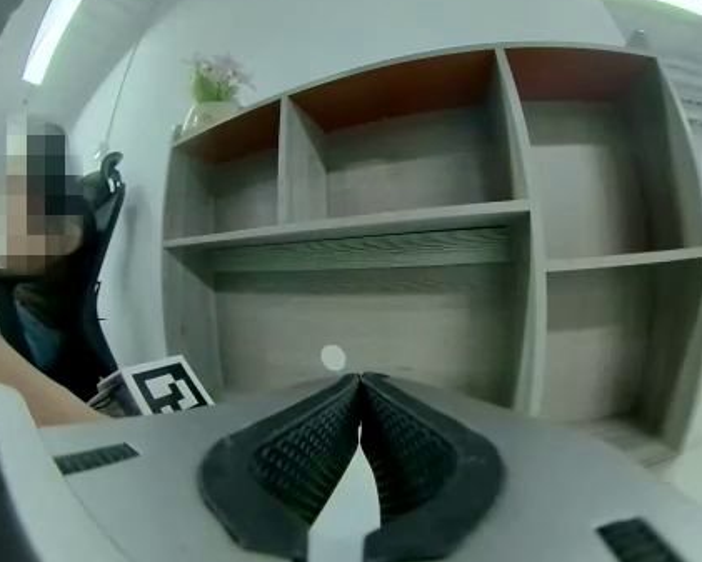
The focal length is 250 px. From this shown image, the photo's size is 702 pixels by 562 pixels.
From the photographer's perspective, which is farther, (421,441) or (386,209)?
(386,209)

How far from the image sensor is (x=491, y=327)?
0.36 metres

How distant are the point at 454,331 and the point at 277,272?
343 mm

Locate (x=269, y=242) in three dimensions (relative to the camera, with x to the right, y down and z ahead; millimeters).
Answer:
(-148, -67, 438)

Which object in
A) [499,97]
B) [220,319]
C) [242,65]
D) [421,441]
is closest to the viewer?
[421,441]

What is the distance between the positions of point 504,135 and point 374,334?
1.194 feet

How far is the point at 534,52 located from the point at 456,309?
0.38 metres

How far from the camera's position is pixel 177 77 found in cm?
64.0

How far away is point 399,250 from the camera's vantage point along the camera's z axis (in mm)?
392

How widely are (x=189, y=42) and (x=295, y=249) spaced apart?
1025mm

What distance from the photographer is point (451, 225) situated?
12.27 inches

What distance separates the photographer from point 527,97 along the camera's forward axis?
11.11 inches

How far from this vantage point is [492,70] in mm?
233

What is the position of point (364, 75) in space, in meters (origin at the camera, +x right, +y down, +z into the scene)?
(0.016, -0.280, 0.276)

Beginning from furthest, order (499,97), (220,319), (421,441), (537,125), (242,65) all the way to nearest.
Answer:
(220,319) > (242,65) > (537,125) > (499,97) > (421,441)

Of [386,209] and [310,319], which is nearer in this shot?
[386,209]

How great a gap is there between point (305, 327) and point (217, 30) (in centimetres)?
102.2

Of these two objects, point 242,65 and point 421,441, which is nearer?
point 421,441

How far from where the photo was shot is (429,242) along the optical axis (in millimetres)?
372

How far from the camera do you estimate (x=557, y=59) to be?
19.0 centimetres

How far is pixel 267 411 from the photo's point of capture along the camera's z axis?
0.08 m

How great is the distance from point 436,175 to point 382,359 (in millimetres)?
324

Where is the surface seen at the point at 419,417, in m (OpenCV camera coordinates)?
(0.021, 0.044, 0.075)
